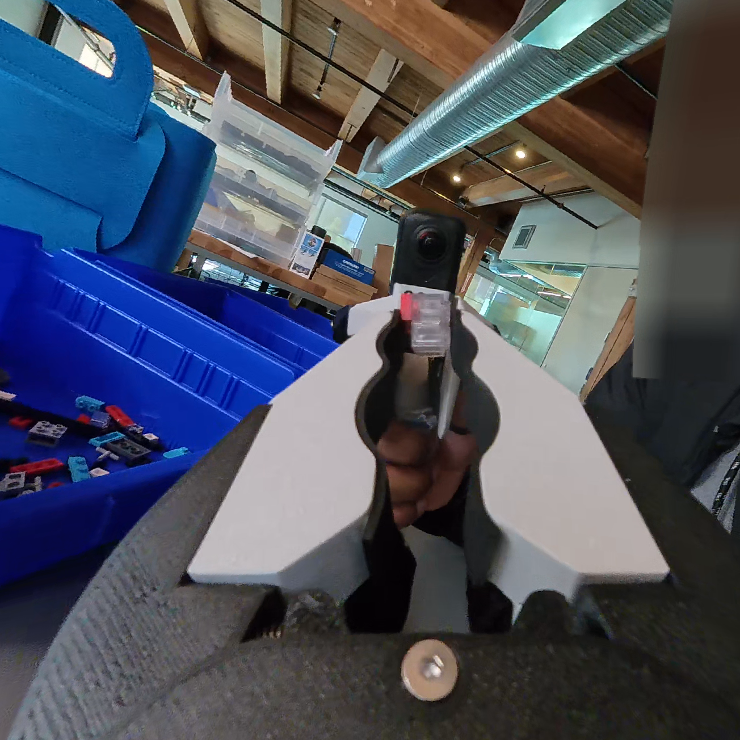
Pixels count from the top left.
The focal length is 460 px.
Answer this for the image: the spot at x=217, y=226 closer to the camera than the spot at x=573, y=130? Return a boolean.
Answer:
true
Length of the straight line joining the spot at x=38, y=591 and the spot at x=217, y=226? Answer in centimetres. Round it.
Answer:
around 158 centimetres
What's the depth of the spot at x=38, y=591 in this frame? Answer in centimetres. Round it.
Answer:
around 23 centimetres
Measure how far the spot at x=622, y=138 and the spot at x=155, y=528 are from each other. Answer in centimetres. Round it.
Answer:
around 490 centimetres
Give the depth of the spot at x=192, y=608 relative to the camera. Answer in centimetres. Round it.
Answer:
around 6 centimetres
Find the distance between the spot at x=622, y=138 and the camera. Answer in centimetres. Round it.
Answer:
around 382 centimetres
